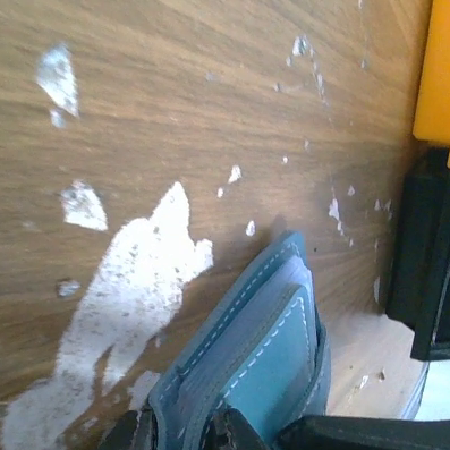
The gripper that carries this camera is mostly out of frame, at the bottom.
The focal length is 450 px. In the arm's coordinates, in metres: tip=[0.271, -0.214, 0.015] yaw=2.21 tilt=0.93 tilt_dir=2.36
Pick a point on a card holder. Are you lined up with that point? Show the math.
Card holder: at (253, 374)
Where the gripper would land if it went straight down: (180, 436)
Gap right in the image ≈ 0.017 m
Gap up in the image ≈ 0.010 m
Image right, in the arm's axes = (cos(yaw), sin(yaw)) = (cos(2.21), sin(2.21)) = (-0.597, 0.803)
Image up, in the arm's axes = (-sin(yaw), cos(yaw)) = (-0.803, -0.597)
Move = gap right * image right + gap up * image up = 0.017 * (-0.597, 0.803) + 0.010 * (-0.803, -0.597) = (-0.018, 0.008) m
New position = tip + move = (0.271, -0.214) + (-0.018, 0.008) = (0.253, -0.206) m
Distance to move = sqrt((-0.018)^2 + 0.008^2) = 0.01970 m
Lined up (within 0.02 m)? 0.01970 < 0.02, so yes
